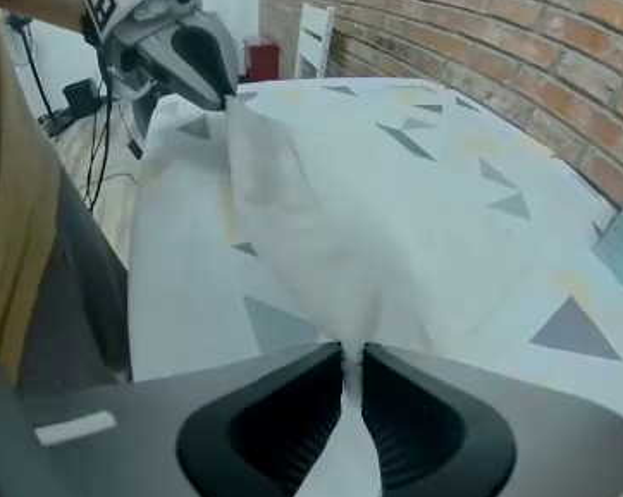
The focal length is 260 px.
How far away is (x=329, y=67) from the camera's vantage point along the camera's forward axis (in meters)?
0.952

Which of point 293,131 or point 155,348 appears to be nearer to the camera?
point 155,348

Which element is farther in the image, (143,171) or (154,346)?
(143,171)

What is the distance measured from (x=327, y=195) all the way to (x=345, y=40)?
911 mm

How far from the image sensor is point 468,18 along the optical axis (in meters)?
0.345

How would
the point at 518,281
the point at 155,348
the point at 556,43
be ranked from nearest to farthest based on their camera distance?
the point at 155,348, the point at 518,281, the point at 556,43

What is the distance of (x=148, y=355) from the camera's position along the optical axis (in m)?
0.151

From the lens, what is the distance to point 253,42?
1.559 meters

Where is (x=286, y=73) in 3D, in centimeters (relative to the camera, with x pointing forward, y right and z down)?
(145.2, -19.8, -111.7)

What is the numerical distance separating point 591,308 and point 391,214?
0.217 m

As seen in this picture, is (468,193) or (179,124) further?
(179,124)

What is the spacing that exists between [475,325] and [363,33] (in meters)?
0.929

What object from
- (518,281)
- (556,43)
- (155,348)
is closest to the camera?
(155,348)

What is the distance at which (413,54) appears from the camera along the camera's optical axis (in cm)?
52.6

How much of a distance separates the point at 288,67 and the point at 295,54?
162mm

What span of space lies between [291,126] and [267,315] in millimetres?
253

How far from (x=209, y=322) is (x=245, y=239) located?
0.069 metres

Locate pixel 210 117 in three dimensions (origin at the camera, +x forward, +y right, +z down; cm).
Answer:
(32.9, -14.6, -17.7)

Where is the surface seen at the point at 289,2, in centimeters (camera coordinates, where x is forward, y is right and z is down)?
(111.8, -19.1, -139.8)

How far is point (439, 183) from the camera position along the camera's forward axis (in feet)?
0.840

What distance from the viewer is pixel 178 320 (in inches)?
6.50

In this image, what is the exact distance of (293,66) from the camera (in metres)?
1.309

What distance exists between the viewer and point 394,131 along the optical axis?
32.4 cm
